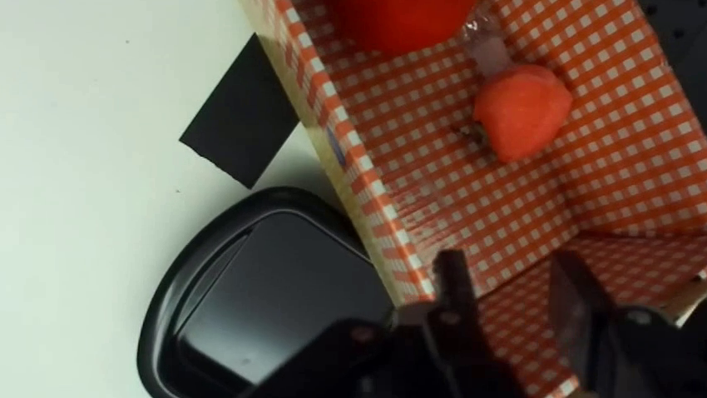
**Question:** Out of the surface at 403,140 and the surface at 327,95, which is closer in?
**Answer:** the surface at 327,95

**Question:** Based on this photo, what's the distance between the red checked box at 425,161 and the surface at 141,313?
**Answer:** 194 mm

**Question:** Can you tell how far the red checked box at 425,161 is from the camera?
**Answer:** 360 mm

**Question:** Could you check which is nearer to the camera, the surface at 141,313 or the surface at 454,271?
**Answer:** the surface at 454,271

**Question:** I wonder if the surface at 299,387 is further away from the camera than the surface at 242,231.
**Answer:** no

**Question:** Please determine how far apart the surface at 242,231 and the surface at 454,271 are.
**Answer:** 224 mm

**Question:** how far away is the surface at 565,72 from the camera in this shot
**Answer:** 351 mm

